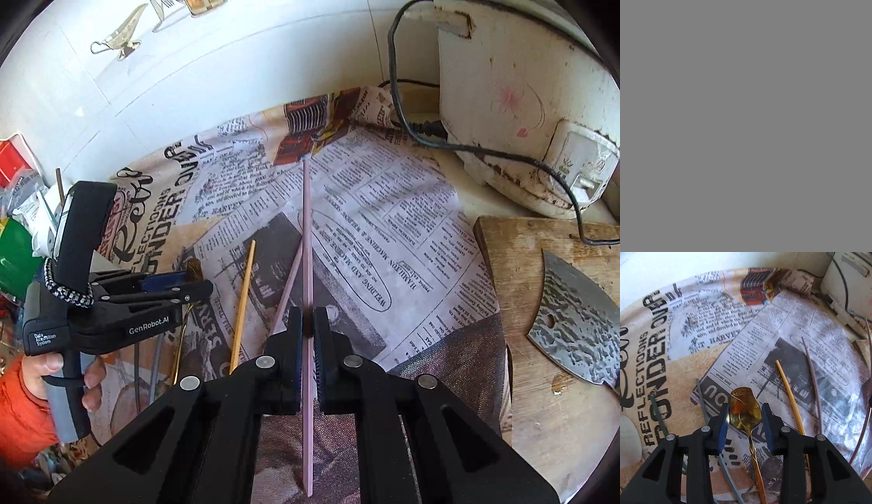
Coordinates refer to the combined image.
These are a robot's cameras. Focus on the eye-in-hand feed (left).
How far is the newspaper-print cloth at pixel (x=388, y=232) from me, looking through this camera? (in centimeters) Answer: 20.7 centimeters
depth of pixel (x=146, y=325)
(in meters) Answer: 0.118 meters
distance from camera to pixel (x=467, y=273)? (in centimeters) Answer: 16.3 centimeters
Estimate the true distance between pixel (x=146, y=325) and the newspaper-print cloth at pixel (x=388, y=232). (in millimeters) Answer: 203 millimeters
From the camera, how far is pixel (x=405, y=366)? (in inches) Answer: 5.9 inches
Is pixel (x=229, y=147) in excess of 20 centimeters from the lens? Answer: yes
